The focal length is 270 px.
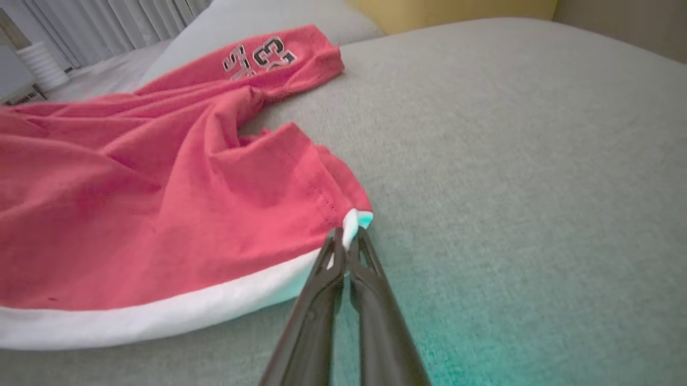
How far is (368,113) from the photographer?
202 mm

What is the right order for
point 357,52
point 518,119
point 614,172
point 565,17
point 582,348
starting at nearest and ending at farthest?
point 582,348
point 614,172
point 518,119
point 357,52
point 565,17

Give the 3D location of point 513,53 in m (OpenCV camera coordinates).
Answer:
(0.162, -0.155, 0.247)

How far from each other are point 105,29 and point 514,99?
4.090m

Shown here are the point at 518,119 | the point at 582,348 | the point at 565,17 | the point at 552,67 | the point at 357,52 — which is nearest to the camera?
the point at 582,348

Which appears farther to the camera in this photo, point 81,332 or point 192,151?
point 192,151

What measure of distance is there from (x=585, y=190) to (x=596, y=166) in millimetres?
23

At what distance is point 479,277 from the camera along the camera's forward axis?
0.116m

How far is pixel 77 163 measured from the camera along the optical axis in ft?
0.506

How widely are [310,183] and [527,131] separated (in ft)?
0.472

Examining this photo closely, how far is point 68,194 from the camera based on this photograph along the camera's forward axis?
0.141 meters

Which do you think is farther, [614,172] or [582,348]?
[614,172]

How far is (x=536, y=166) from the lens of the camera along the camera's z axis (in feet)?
0.488

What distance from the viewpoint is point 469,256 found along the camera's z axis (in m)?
0.122

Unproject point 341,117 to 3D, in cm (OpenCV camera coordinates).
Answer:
(-0.2, -7.5, 20.3)

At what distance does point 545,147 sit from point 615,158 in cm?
3.8

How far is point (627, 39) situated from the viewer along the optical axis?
0.408 m

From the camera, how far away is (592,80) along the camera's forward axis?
0.200m

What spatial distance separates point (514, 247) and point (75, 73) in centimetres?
409.8

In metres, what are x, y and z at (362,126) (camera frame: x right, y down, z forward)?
(0.013, -0.064, 0.191)

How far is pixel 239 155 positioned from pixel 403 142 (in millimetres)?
102

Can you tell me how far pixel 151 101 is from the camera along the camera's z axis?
0.715 feet

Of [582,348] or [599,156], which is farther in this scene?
[599,156]
